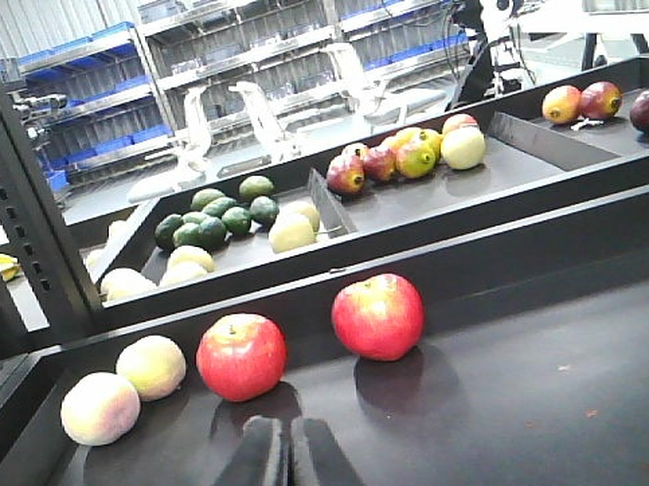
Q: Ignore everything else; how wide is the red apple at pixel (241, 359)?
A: 9.7cm
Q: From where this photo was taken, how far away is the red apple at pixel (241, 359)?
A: 69.5cm
